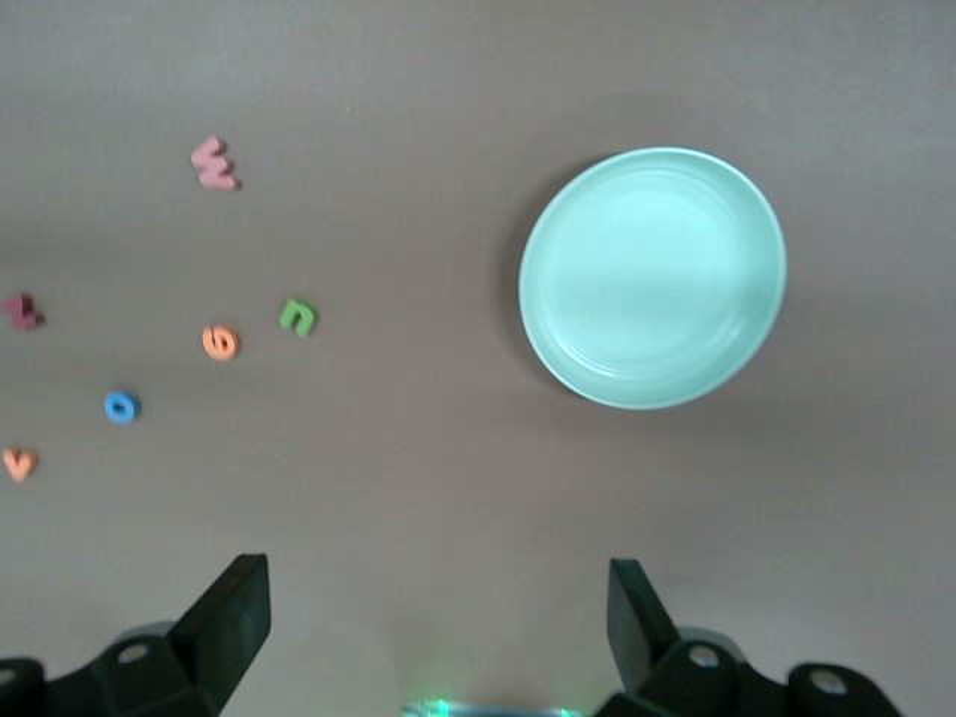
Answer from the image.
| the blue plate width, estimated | 0.198 m |
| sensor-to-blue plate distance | 0.453 m |
